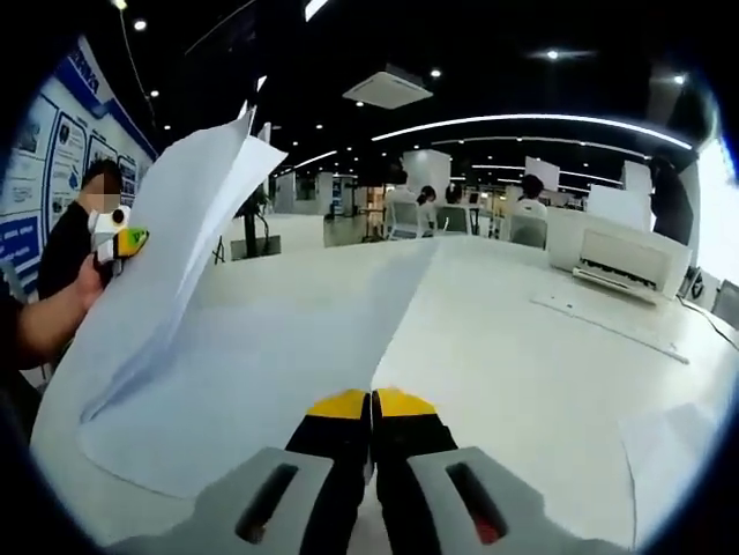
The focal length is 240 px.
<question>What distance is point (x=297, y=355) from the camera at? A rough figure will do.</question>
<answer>7 in</answer>
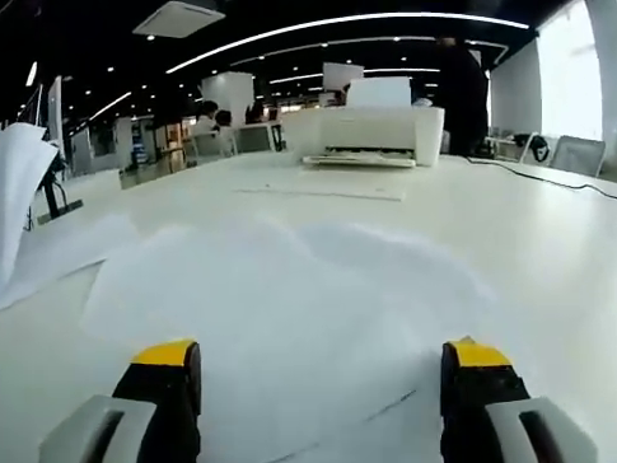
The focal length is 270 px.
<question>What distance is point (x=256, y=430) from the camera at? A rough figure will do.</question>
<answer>3 in</answer>
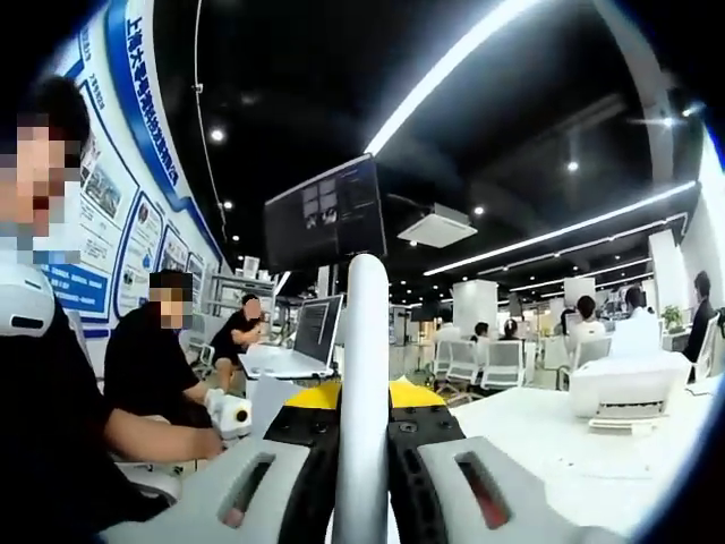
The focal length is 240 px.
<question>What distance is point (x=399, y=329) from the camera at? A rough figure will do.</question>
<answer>206 in</answer>
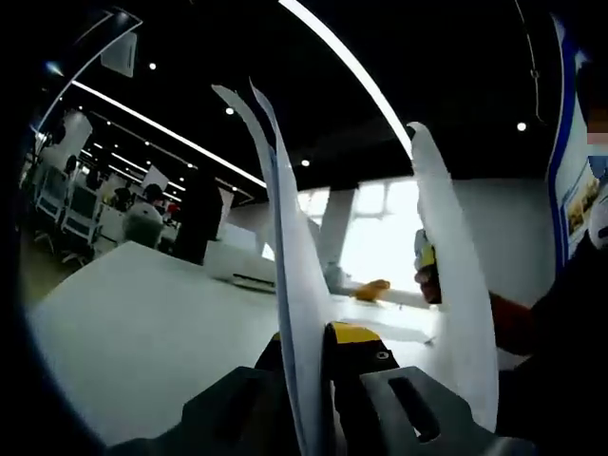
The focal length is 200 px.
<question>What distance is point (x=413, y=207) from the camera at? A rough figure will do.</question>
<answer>109 in</answer>
